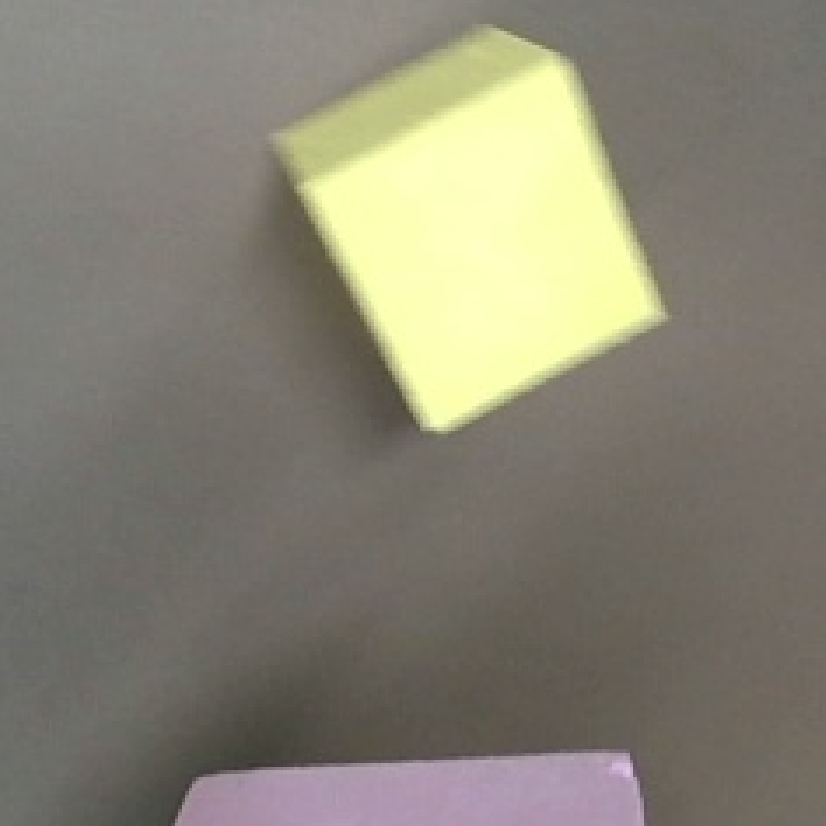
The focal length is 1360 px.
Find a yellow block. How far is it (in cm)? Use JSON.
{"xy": [463, 197], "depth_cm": 28.3}
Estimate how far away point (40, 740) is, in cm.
37.4
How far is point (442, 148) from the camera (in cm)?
27.8
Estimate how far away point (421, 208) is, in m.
0.281
